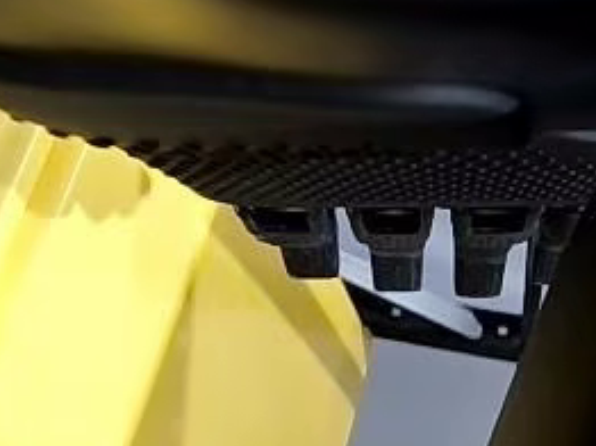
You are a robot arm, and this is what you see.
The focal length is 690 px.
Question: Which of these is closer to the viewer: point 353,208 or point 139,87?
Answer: point 139,87

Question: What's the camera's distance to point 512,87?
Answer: about 0.058 m

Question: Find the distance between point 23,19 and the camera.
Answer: about 0.063 m

